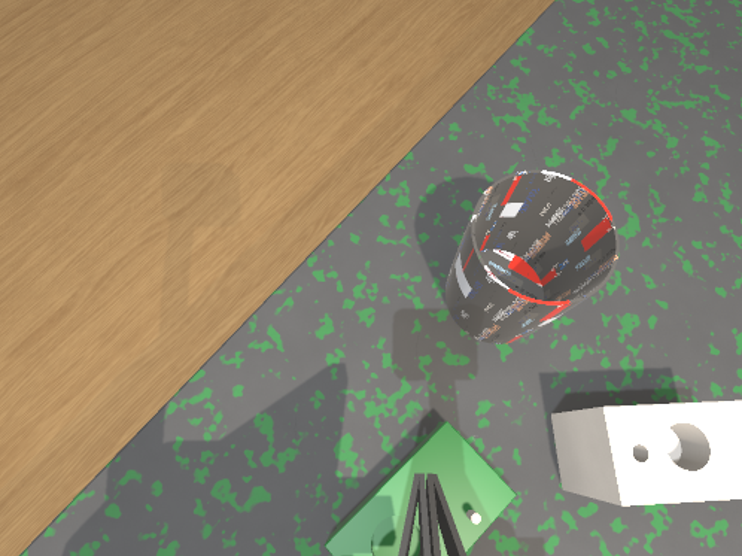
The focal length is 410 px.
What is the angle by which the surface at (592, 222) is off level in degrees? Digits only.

90

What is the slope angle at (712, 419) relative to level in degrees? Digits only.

0

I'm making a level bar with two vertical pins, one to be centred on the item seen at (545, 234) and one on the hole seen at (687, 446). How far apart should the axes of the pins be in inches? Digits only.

4.5

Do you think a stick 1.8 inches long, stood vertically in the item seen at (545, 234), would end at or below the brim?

Yes.

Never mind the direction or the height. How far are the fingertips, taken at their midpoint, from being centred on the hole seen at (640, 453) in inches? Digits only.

4.2

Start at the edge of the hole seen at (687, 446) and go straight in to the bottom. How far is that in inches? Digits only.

0.7

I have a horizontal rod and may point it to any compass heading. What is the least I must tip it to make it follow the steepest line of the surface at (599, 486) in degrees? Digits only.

90

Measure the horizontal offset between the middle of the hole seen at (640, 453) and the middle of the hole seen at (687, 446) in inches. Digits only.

0.9

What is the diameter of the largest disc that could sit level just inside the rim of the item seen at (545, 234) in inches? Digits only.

2.6

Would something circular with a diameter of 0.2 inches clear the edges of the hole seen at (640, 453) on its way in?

Yes.

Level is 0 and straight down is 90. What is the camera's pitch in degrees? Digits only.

68

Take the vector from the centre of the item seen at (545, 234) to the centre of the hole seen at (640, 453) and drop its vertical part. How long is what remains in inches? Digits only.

4.2

